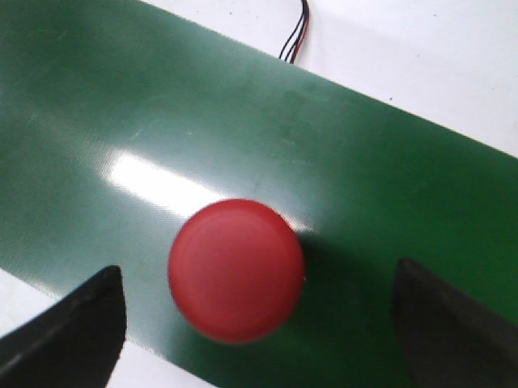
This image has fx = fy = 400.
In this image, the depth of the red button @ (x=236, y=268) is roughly 11 cm.
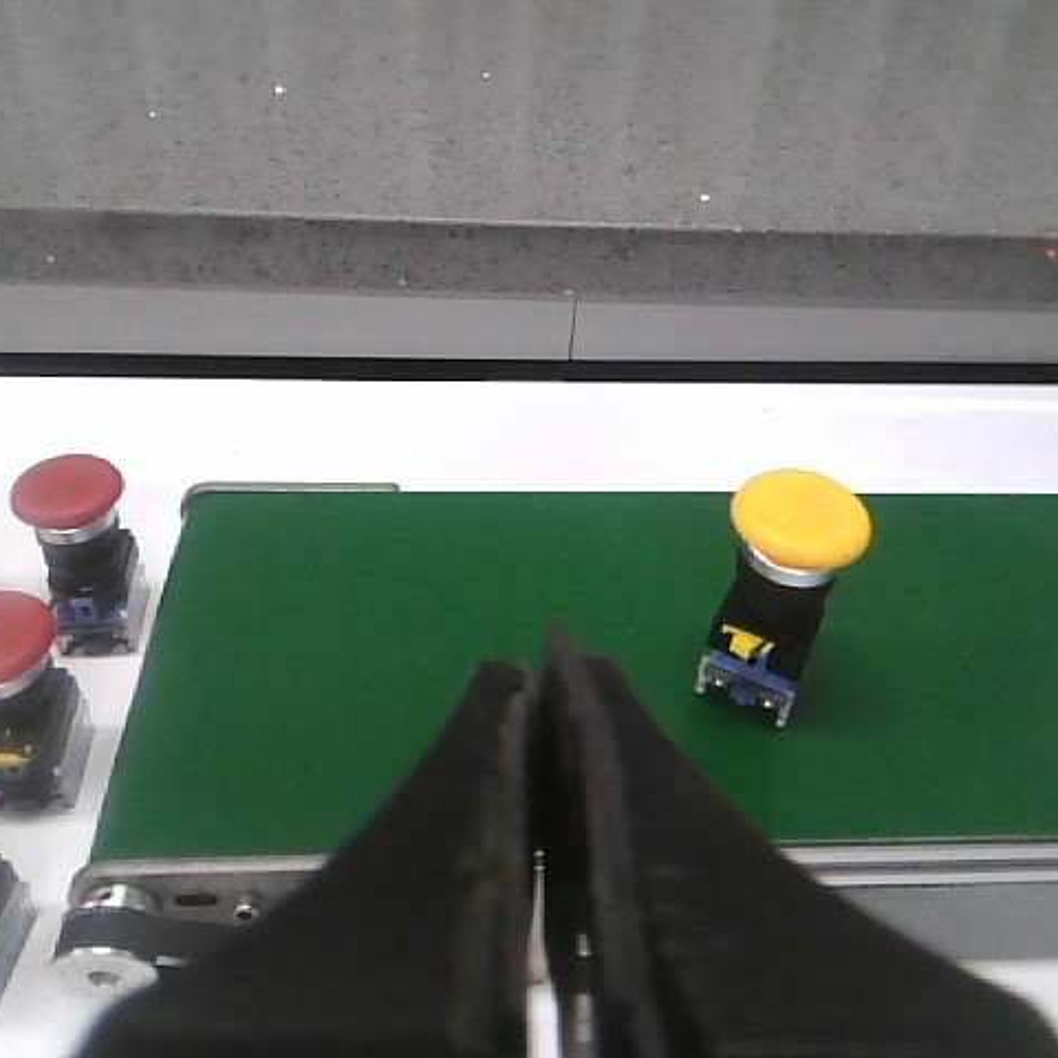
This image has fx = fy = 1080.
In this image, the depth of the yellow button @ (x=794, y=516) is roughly 31 cm.
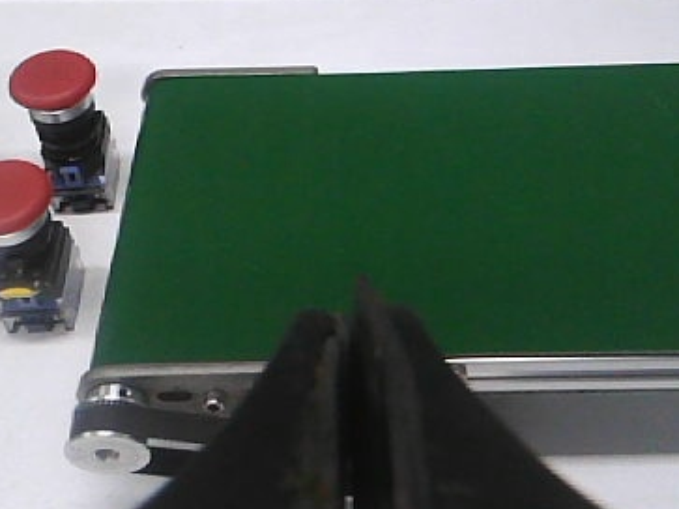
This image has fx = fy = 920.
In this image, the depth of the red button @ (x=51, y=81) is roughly 41 cm.
